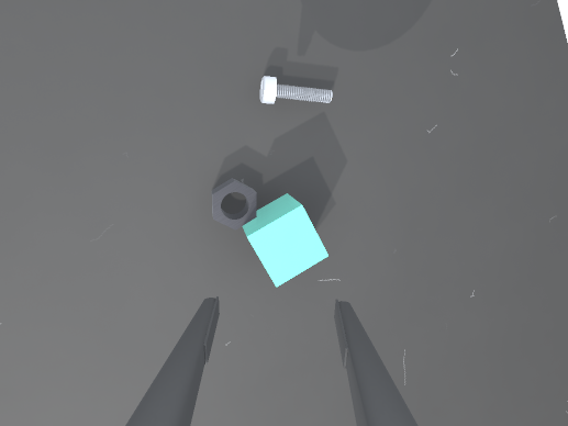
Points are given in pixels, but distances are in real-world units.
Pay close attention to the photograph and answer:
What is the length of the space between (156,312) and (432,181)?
20.3cm

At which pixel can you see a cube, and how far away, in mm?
(285,239), 206 mm

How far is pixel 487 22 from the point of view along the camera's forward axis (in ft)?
0.79

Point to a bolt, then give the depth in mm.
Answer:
(291, 92), 212 mm

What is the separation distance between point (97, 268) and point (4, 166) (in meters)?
0.07

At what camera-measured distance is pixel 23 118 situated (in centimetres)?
19.3

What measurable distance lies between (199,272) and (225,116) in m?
0.10

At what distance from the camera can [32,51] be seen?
0.611 feet

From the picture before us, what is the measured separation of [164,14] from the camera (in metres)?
0.20

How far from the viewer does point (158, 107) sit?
0.678 feet

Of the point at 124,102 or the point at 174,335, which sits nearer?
the point at 124,102

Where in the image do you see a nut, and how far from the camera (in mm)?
[240, 216], 222 mm

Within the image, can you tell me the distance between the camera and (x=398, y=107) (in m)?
0.24

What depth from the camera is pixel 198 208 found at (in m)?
0.23

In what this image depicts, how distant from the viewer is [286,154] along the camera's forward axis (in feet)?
0.76

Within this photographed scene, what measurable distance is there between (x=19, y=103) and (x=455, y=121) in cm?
26.4

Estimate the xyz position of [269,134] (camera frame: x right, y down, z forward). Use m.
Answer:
(-0.009, -0.049, 0.225)

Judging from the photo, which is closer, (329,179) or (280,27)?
(280,27)

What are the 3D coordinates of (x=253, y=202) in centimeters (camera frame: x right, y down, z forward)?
(-1.8, -0.7, 21.9)
